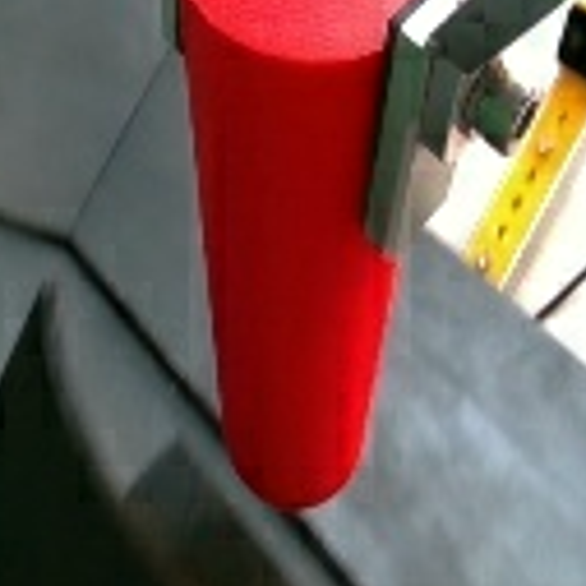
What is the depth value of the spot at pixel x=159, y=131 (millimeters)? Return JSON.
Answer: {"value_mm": 555}
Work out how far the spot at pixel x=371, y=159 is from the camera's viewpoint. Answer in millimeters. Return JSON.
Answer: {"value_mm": 126}
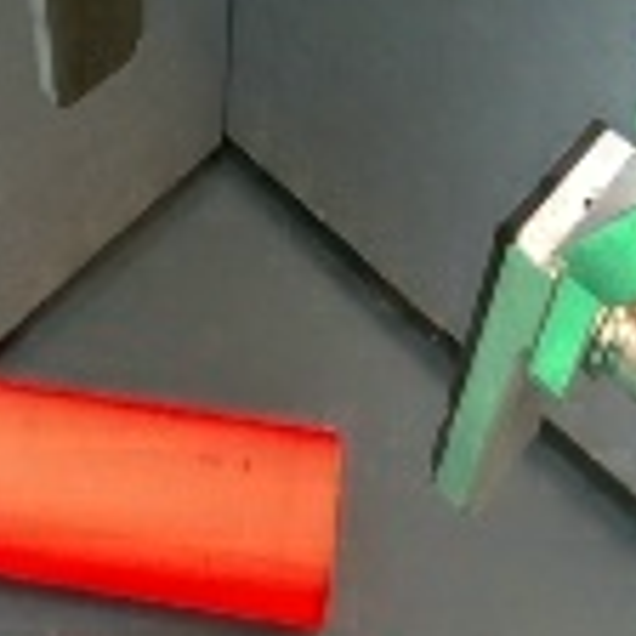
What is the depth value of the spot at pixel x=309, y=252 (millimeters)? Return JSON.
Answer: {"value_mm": 393}
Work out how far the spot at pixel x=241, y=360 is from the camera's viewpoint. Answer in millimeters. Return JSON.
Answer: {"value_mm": 360}
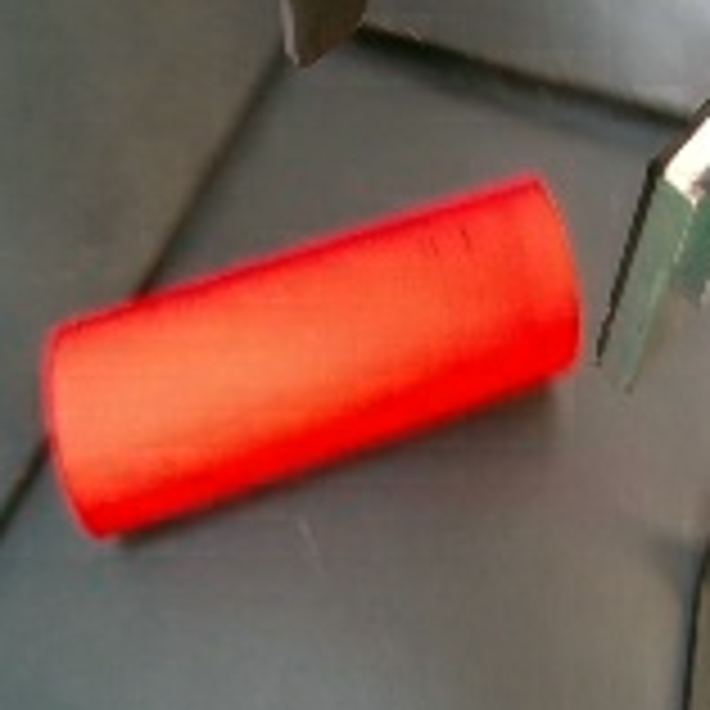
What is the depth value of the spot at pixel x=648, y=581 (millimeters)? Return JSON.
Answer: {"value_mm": 208}
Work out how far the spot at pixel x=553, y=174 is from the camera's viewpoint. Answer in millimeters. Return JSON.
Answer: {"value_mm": 283}
